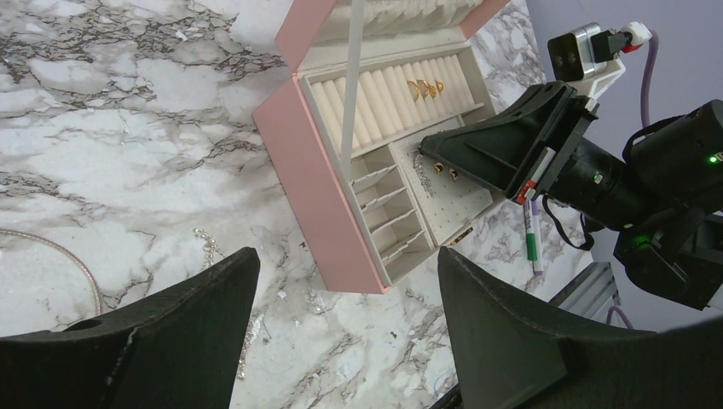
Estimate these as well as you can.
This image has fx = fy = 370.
depth from camera for the point at (134, 296)
(Unit: cm) Reply in plain English. About 24.5 cm.
What's the camera's distance to the point at (79, 111), in cm? Reply in plain English. About 24.1 cm from the camera.
Tell me which of the point at (417, 63) and the point at (637, 122) sits nearer to the lens. Reply in plain English. The point at (417, 63) is closer.
nearer the camera? the point at (660, 155) or the point at (475, 391)
Reply in plain English. Should be the point at (475, 391).
Measure the straight-line distance from the point at (637, 122) to the point at (417, 63). (Unit: cm) Reply in plain English. About 50.9 cm.
Depth to the point at (377, 63), please. (Unit: cm) Reply in plain English. Somewhere near 30.3 cm.
how far between the point at (377, 63) and the point at (79, 111)
(Unit: cm) Reply in plain English. roughly 21.5 cm
Distance from the point at (134, 296) to the point at (475, 391), in cm? Reply in plain English. Close to 23.4 cm.
